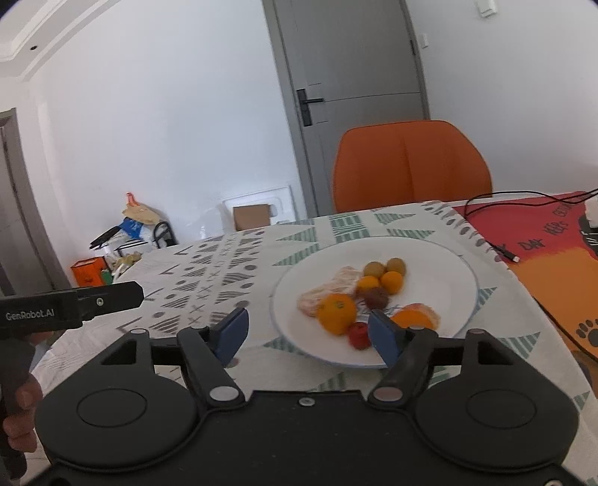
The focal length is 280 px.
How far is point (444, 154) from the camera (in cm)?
70.8
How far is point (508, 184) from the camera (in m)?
0.873
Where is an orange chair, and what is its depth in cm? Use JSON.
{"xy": [411, 164], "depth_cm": 74.9}
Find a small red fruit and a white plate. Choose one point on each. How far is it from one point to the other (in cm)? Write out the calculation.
Small red fruit: at (358, 332), depth: about 22.8 cm
White plate: at (441, 261), depth: about 28.3 cm
Offset in the image plane: about 11.9 cm
Depth offset = 28.3 - 22.8 = 5.5 cm
Distance = sqrt(offset in the image plane^2 + depth offset^2) = sqrt(11.9^2 + 5.5^2) = 13.1 cm
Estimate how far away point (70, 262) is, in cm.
191.5
